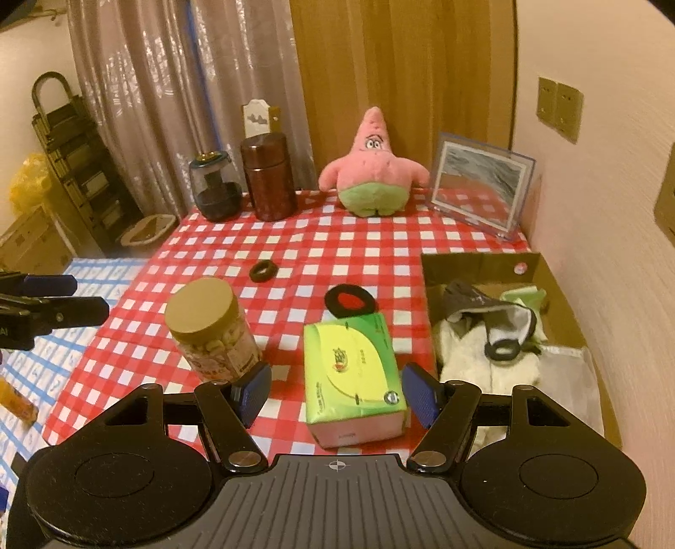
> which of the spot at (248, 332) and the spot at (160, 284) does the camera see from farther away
The spot at (160, 284).
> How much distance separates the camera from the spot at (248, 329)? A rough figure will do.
39 cm.
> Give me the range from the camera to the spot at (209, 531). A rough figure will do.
4 cm.
